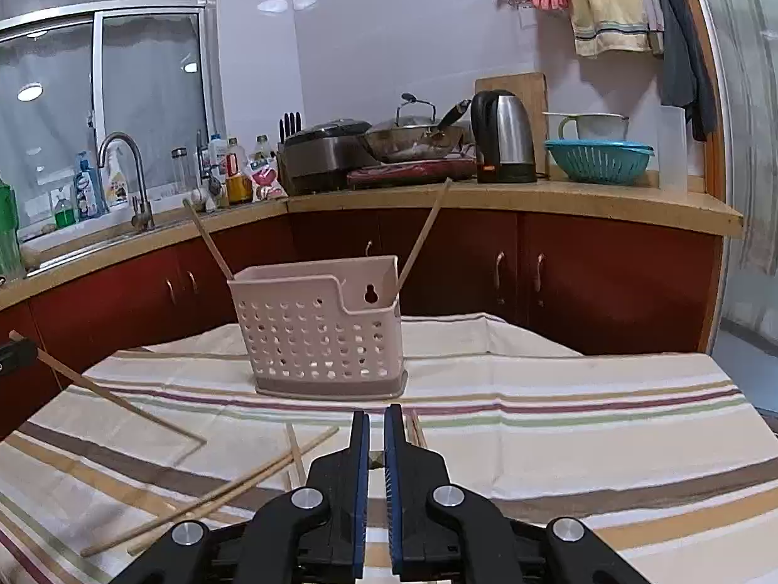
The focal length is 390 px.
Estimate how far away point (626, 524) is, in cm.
21.4
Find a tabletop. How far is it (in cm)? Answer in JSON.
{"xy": [592, 469], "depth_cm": 27.4}
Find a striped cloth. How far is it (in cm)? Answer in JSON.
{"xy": [623, 407], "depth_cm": 34.0}
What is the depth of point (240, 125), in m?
1.48
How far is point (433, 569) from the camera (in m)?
0.06
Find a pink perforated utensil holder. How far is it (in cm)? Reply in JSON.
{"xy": [322, 337], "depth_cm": 40.4}
